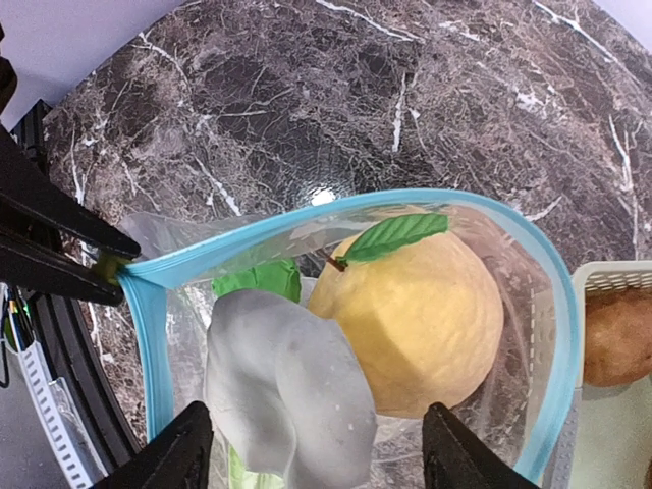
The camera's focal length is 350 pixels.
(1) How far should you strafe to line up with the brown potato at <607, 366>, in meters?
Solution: 0.181 to the right
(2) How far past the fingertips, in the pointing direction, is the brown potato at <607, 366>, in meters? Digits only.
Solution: 0.047
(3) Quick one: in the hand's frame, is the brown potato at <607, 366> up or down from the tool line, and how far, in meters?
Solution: 0.048 down
